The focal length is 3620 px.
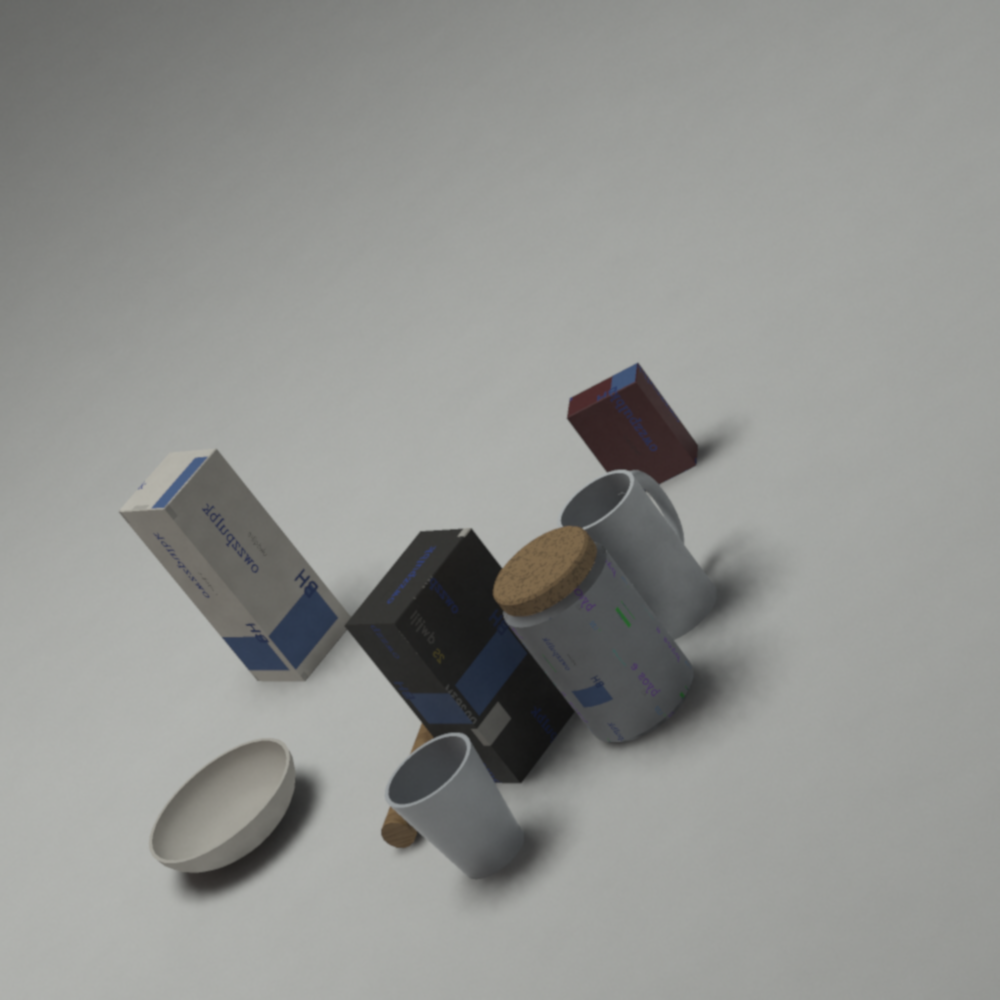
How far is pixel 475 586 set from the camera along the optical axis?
8.392 feet

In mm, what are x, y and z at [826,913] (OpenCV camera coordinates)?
(201, 255, 2231)

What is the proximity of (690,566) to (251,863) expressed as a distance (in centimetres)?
41.3

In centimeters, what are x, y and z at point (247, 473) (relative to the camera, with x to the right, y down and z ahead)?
(-23.1, -2.4, 331.3)

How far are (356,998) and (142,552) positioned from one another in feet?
2.991

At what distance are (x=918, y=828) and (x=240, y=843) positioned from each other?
64.4 centimetres

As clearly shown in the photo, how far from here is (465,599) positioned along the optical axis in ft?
8.371

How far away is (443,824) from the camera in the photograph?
2474 millimetres

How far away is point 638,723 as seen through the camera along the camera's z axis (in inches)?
99.04

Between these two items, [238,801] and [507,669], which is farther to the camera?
[238,801]

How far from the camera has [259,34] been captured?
14.236 feet

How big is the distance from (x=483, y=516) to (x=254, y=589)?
203 millimetres

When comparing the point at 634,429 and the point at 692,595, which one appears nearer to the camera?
the point at 692,595

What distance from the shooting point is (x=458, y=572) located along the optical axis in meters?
2.549

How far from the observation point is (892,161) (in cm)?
301.5

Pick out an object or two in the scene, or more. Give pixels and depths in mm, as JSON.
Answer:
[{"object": "cup", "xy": [456, 805], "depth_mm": 2468}]

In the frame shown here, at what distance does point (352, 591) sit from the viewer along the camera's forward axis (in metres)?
2.987

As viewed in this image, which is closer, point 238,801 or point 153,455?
point 238,801
